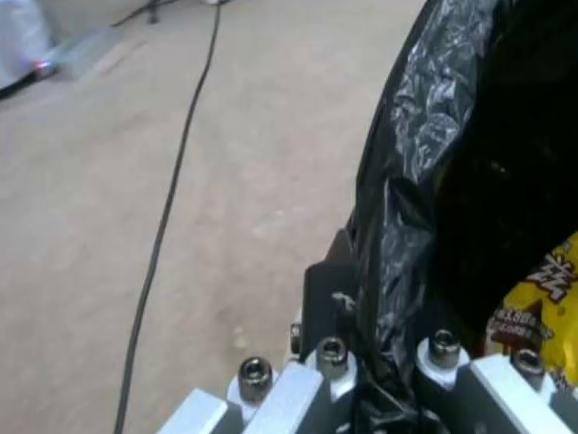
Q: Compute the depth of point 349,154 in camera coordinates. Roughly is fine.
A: Close to 75 centimeters.
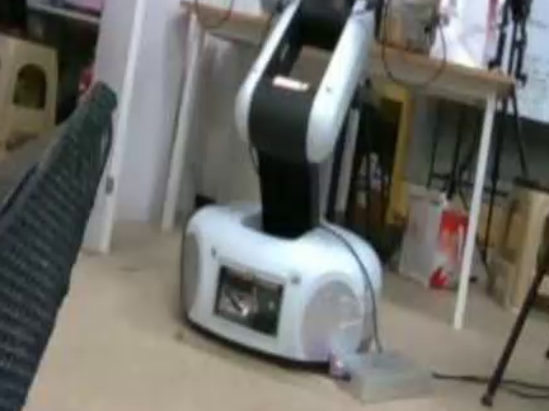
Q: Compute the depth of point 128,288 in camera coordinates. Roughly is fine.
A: Close to 168 centimeters.
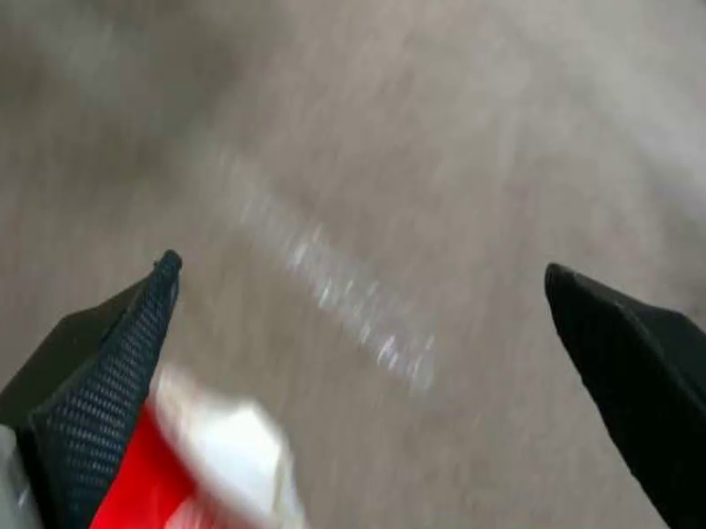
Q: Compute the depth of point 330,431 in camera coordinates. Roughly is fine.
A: Close to 27 centimeters.
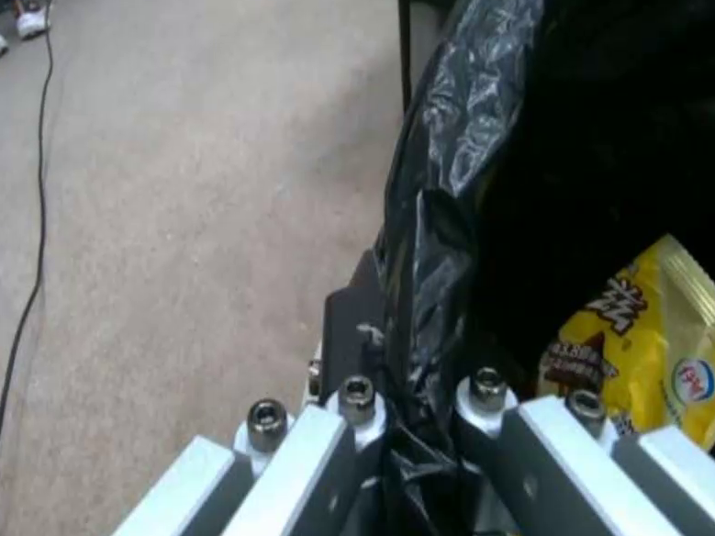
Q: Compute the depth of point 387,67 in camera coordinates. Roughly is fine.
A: Close to 86 centimeters.
